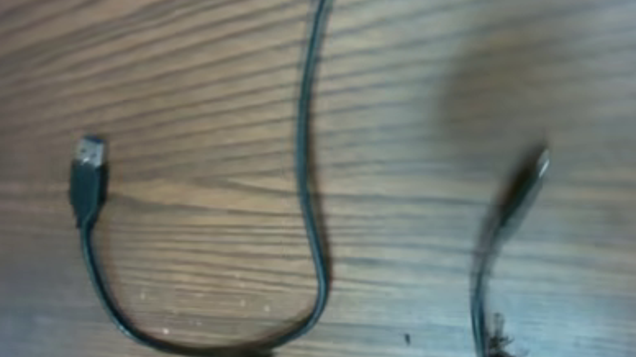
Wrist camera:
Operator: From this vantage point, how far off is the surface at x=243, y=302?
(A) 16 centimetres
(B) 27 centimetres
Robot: B
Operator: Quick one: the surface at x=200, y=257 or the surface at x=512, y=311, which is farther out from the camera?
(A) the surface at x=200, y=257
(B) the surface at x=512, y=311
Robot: A
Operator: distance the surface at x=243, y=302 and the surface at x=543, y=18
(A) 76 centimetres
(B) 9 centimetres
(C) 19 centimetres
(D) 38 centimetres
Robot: C
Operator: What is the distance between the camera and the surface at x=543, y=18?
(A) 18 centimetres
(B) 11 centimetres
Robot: A
